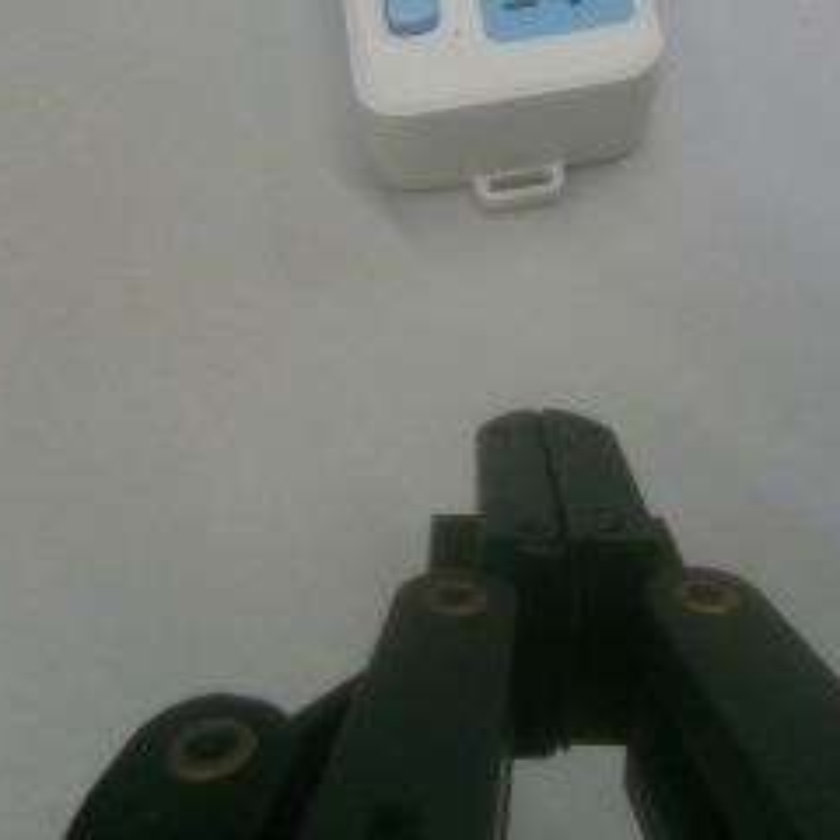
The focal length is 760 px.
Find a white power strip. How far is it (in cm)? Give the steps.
Location: (505, 85)
Edges: (362, 105), (649, 105)
Size in pixels = 649 − 362 = 287 px
Actual size ≈ 6.5 cm
Depth = focal length × actual size / size in pixels = 760 × 6.5 / 287 = 17.2 cm
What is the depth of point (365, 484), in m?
0.17
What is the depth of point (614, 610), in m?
0.08
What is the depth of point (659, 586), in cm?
7.4
